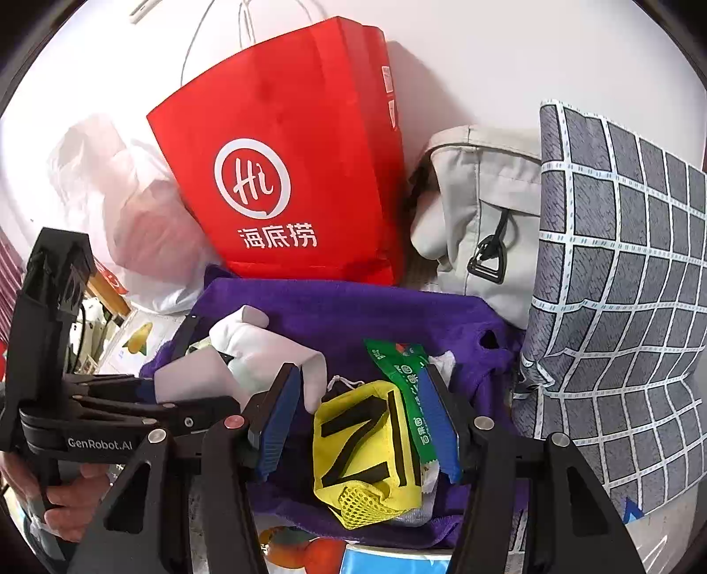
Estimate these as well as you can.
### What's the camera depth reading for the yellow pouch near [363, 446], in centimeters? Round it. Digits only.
15

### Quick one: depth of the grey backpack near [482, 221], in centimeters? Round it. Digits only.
20

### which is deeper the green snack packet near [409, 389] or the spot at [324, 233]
spot at [324, 233]

